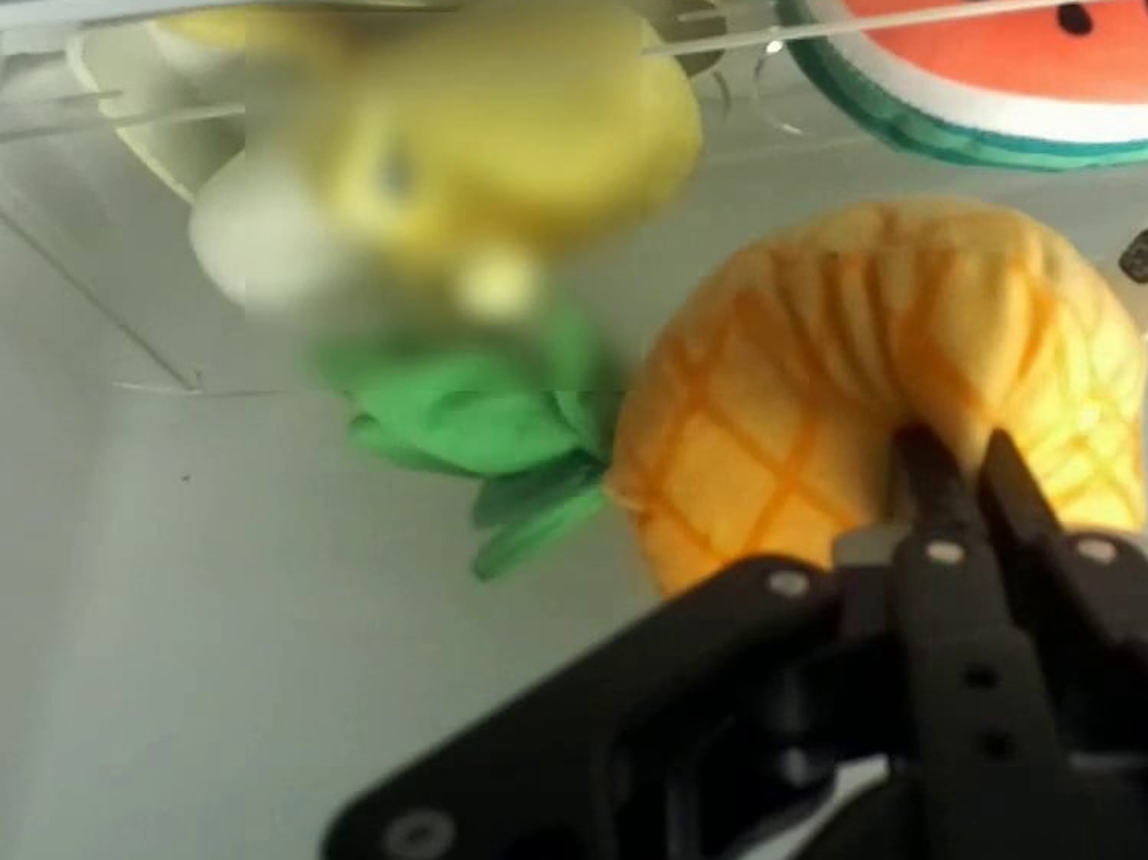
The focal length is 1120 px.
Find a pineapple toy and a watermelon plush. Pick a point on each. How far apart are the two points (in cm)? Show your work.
Pineapple toy: pixel (915, 310), depth ≈ 16.3 cm
Watermelon plush: pixel (1079, 83), depth ≈ 24.4 cm
Offset across the image ≈ 7.2 cm
Depth offset = 24.4 - 16.3 = 8.1 cm
Total distance = sqrt(offset across the image^2 + depth offset^2) = sqrt(7.2^2 + 8.1^2) = 10.8 cm
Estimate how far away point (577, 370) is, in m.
0.210
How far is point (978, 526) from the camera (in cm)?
13.7
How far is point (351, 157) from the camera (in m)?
0.223
